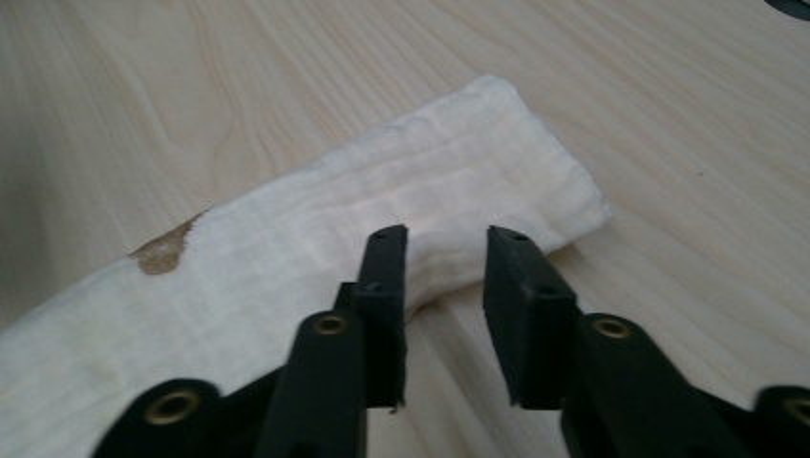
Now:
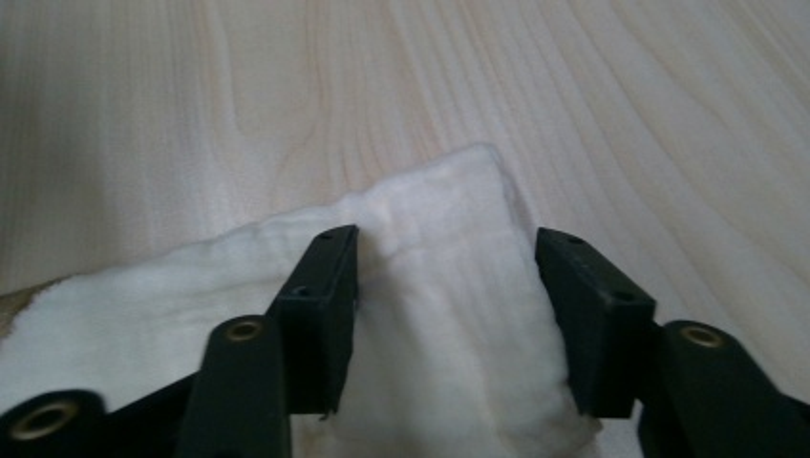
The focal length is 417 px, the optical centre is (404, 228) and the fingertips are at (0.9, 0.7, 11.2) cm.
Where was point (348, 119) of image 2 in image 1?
[257, 113]
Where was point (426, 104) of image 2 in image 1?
[313, 88]
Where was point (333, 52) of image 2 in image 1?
[230, 71]
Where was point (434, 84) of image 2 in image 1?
[315, 74]
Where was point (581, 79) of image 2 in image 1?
[418, 46]
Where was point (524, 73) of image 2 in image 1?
[377, 52]
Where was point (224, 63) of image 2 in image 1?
[144, 99]
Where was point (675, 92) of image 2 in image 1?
[483, 39]
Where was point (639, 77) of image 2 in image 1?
[456, 36]
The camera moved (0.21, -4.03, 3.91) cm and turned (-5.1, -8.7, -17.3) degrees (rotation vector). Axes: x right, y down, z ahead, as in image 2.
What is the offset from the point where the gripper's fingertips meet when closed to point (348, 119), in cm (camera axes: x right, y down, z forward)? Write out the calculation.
Same point in image 1: (257, 113)
Lens distortion: small
Corrected for the turn = (257, 113) rotated by (5.1, 8.7, 17.3) degrees = (366, 48)
Shift in y = 48 - 119 = -71 px
Pixels from centre = 48 - 228 = -180 px
Depth = (focal length * move down - pixels from centre * move ahead) / shift = (417 * (-4.03) - (-180) * 3.91) / (-71) = (-1680.51 - (-703.8)) / (-71) = -976.71 / (-71) = 13.8 cm
Right of the camera = (x - centre x) * depth / focal length = (348 - 404) * 13.8 / 417 = -1.9 cm
Down from the camera = (y - centre y) * depth / focal length = (119 - 228) * 13.8 / 417 = -3.6 cm
From the fingertips = (right, down, depth) - fingertips = (-1.9, -3.6, 13.8) - (0.9, 0.7, 11.2) = (-2.8, -4.3, 2.6) cm
Between the fingers? no
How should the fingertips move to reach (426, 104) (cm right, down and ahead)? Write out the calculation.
Same point in image 1: (313, 88)
Lens distortion: small
Corrected for the turn = (313, 88) rotated by (5.1, 8.7, 17.3) degrees = (427, 36)
Shift in y = 36 - 104 = -68 px
Pixels from centre = 36 - 228 = -192 px
Depth = (focal length * move down - pixels from centre * move ahead) / shift = (417 * (-4.03) - (-192) * 3.91) / (-68) = (-1680.51 - (-750.72)) / (-68) = -929.79 / (-68) = 13.7 cm
Right of the camera = (x - centre x) * depth / focal length = (426 - 404) * 13.7 / 417 = 0.7 cm
Down from the camera = (y - centre y) * depth / focal length = (104 - 228) * 13.7 / 417 = -4.1 cm
From the fingertips = (right, down, depth) - fingertips = (0.7, -4.1, 13.7) - (0.9, 0.7, 11.2) = (-0.2, -4.8, 2.5) cm
Between the fingers? no
